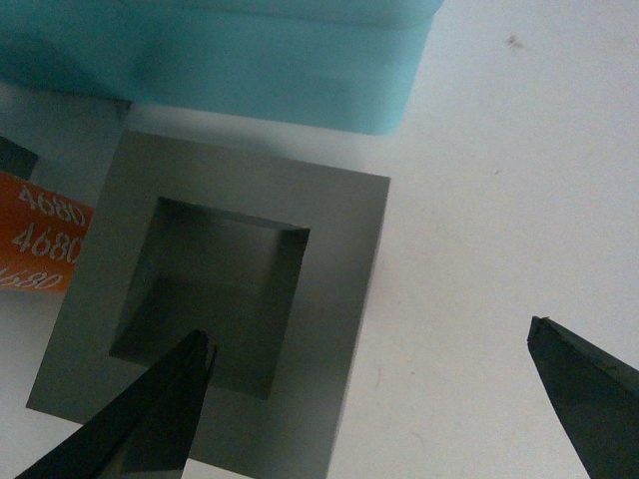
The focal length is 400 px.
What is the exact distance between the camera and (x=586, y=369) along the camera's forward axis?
80 millimetres

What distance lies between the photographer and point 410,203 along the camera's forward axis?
0.649 feet

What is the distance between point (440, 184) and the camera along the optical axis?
0.198 meters

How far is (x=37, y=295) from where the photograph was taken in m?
0.210

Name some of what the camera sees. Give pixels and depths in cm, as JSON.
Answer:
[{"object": "turquoise plastic bin", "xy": [220, 60], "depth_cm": 15.6}]

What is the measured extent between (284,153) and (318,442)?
148 mm

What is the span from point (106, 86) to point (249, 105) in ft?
0.263

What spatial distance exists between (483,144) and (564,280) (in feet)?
0.250

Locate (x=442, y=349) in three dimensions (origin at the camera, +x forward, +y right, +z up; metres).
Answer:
(0.183, 0.057, -0.049)

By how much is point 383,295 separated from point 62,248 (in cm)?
14.3

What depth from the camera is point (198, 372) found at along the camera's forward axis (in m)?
0.092

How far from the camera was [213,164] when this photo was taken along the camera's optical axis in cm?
12.6

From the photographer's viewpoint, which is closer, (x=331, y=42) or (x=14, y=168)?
(x=331, y=42)

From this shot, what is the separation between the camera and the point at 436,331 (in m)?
0.185

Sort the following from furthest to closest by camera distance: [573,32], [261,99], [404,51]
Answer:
[573,32]
[261,99]
[404,51]

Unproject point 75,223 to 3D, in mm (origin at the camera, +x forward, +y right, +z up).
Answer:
(175, -109, 9)

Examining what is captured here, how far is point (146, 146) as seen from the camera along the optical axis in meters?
0.131

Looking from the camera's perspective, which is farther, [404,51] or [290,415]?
[404,51]
